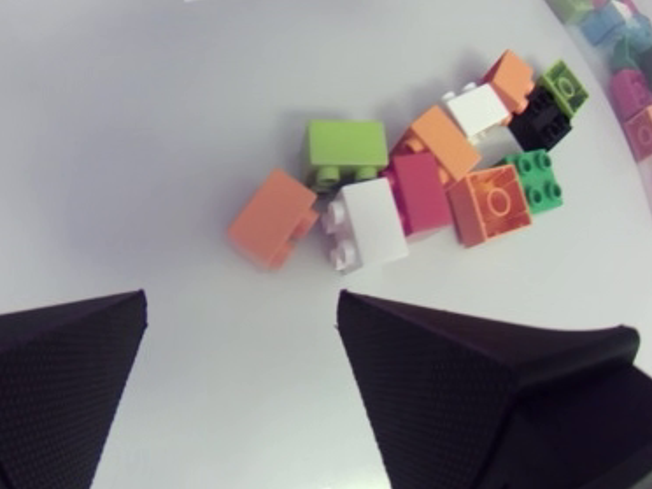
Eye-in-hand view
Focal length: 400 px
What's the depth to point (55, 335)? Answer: about 2.3 inches
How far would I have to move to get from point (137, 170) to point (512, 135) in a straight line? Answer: about 8.1 inches
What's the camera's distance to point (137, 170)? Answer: about 6.6 inches
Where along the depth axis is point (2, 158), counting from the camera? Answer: about 6.1 inches
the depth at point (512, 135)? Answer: about 8.3 inches
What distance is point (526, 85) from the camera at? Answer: about 7.2 inches
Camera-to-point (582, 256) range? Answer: about 8.1 inches
